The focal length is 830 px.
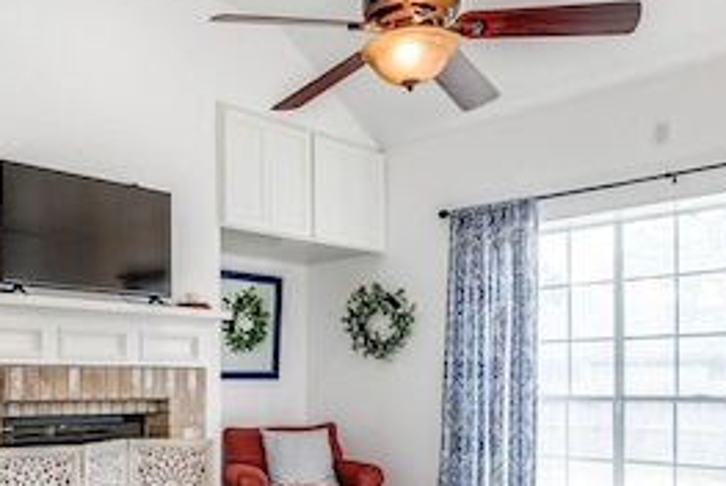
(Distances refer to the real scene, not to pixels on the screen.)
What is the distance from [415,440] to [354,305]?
1.03 m

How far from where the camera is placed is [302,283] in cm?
621

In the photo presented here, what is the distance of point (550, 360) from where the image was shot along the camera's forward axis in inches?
206

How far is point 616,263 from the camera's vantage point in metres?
5.08

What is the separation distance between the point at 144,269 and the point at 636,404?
2849mm

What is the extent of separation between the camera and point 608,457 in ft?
16.1

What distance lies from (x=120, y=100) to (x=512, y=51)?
7.14 ft

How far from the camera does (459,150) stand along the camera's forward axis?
562 cm

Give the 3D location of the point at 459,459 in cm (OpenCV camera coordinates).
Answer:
(58, 135, 510)

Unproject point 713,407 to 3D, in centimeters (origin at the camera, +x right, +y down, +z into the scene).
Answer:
(181, 89, 460)

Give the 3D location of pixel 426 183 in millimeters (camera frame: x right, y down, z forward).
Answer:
(387, -362, 5745)

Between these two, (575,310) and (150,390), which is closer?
(150,390)

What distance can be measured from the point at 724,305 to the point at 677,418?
0.64 metres

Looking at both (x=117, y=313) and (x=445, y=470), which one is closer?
(x=117, y=313)

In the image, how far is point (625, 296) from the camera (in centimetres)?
502

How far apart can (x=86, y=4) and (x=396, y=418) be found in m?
3.17

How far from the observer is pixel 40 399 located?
3.78 m

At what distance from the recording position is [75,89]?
429 centimetres

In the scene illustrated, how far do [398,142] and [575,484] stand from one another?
99.1 inches

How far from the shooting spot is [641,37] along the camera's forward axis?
476 centimetres

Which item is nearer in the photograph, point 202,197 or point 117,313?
point 117,313
